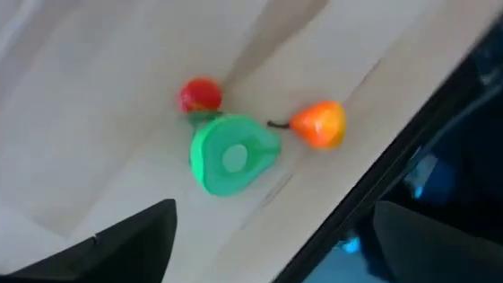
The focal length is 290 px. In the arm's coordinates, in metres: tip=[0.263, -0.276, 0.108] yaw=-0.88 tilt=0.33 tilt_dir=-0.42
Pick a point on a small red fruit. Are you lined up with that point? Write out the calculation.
Small red fruit: pixel (200, 94)
Where the gripper would land: (226, 169)
Error right in the picture ≈ -0.012 m
Error up in the picture ≈ 0.046 m
Picture right, in the arm's axes = (cos(yaw), sin(yaw)) = (cos(-0.88), sin(-0.88)) = (0.637, -0.771)
Picture up, in the arm's axes = (-sin(yaw), cos(yaw)) = (0.771, 0.637)
Move = error right × picture right + error up × picture up = -0.012 × (0.637, -0.771) + 0.046 × (0.771, 0.637) = (0.028, 0.039) m
New position = tip + move = (0.263, -0.276) + (0.028, 0.039) = (0.291, -0.237) m
Distance to move = √(0.028² + 0.039²) = 0.048 m
Lined up (within 0.02 m)? 0.048 ≥ 0.02, so no
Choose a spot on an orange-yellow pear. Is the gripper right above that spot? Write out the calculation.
Orange-yellow pear: pixel (319, 125)
Where the gripper would land: (226, 169)
Error right in the picture ≈ 0.065 m
Error up in the picture ≈ 0.027 m
Picture right, in the arm's axes = (cos(yaw), sin(yaw)) = (cos(-0.88), sin(-0.88)) = (0.637, -0.771)
Picture up, in the arm's axes = (-sin(yaw), cos(yaw)) = (0.771, 0.637)
Move = error right × picture right + error up × picture up = 0.065 × (0.637, -0.771) + 0.027 × (0.771, 0.637) = (0.062, -0.033) m
New position = tip + move = (0.263, -0.276) + (0.062, -0.033) = (0.325, -0.309) m
Distance to move = √(0.062² + (-0.033)²) = 0.070 m
Lined up (within 0.02 m)? 0.070 ≥ 0.02, so no
